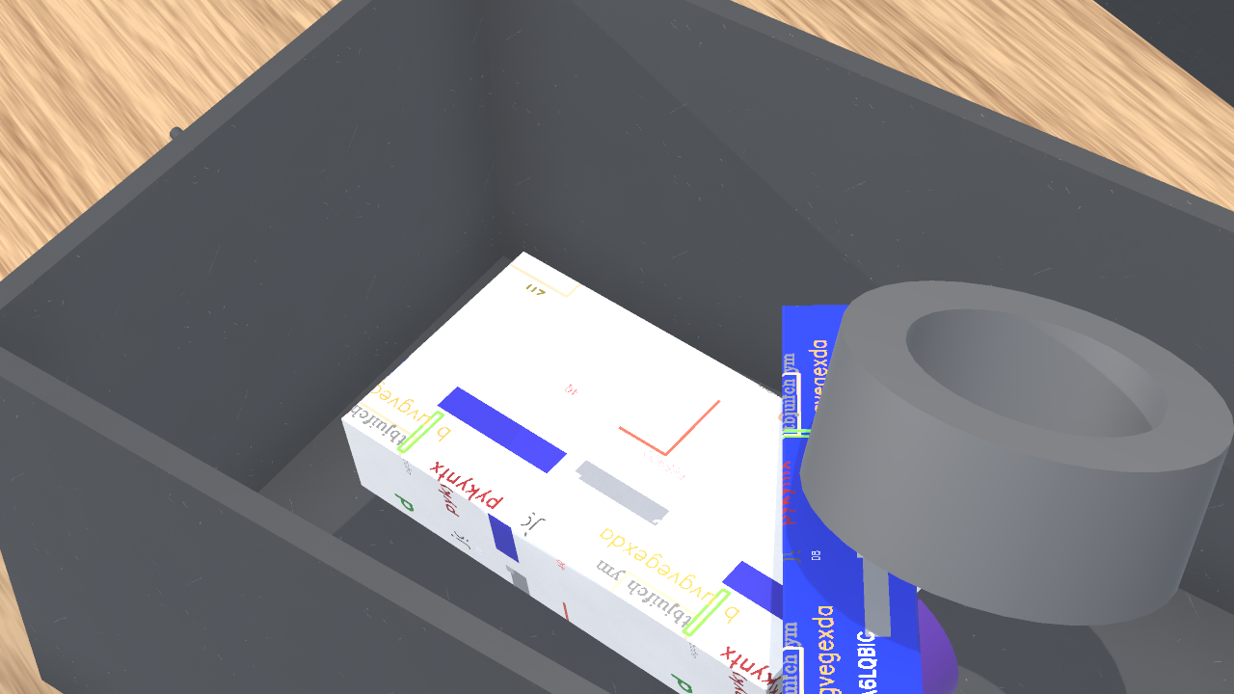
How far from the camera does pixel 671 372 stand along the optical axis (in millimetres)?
795

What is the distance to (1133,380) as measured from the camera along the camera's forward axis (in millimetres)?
723

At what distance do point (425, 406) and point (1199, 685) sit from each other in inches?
10.91

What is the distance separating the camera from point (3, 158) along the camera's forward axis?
1.037m

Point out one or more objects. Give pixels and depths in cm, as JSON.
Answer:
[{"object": "box", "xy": [595, 474], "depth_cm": 77.2}]

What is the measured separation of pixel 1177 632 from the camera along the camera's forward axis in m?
0.854

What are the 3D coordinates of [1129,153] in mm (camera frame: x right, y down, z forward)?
(211, -79, 1025)

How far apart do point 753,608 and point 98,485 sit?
19.4 cm

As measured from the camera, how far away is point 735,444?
0.773 m

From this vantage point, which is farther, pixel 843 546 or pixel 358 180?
pixel 358 180

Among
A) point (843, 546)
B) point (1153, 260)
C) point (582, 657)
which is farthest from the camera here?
point (582, 657)

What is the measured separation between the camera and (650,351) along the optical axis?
0.802 meters

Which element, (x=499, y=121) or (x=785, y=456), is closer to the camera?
(x=785, y=456)

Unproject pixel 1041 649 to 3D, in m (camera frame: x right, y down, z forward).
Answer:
(0.145, 0.103, 0.851)

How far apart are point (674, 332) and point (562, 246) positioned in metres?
0.055

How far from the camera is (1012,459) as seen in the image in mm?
651

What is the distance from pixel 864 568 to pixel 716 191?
207mm

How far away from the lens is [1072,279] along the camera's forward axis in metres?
0.803
